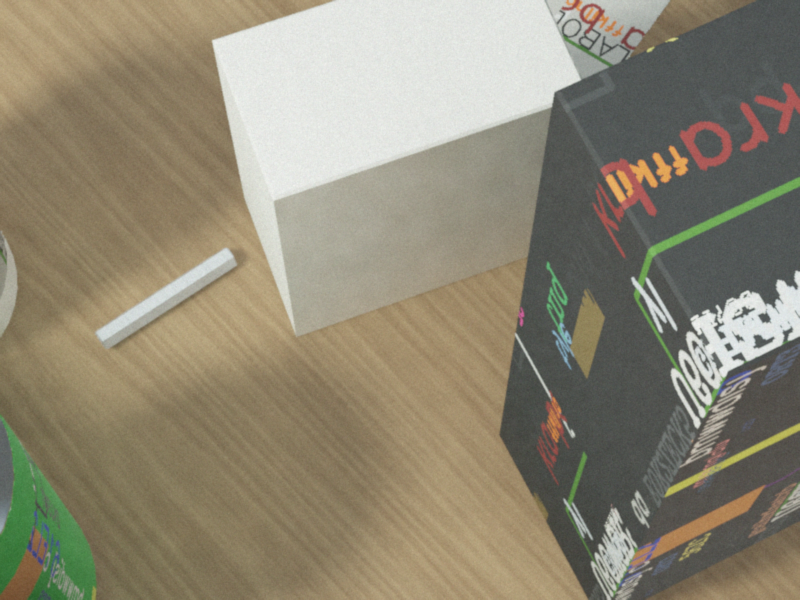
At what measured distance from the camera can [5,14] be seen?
57.8 centimetres

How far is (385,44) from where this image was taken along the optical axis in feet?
1.508

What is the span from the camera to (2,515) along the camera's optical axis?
0.394 m

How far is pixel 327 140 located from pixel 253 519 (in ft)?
0.413

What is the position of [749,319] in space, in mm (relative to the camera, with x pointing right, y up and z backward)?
(60, -3, -309)

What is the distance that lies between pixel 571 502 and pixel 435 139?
10.3 cm

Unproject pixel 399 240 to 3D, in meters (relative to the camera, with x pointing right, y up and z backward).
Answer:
(0.000, 0.017, -0.497)

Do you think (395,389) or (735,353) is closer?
(735,353)

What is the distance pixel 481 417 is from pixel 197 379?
0.085 meters

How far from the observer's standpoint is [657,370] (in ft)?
1.121

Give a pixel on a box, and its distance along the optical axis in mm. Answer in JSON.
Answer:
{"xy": [391, 143], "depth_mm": 449}

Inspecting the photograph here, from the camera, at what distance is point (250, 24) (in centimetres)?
57.6

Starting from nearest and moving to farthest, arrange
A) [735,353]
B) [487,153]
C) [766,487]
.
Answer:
[735,353]
[766,487]
[487,153]

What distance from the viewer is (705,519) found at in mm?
431

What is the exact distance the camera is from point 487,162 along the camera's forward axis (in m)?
0.471

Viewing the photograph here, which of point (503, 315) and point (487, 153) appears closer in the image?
point (487, 153)

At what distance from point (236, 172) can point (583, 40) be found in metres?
0.119

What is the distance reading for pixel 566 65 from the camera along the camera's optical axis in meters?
0.457
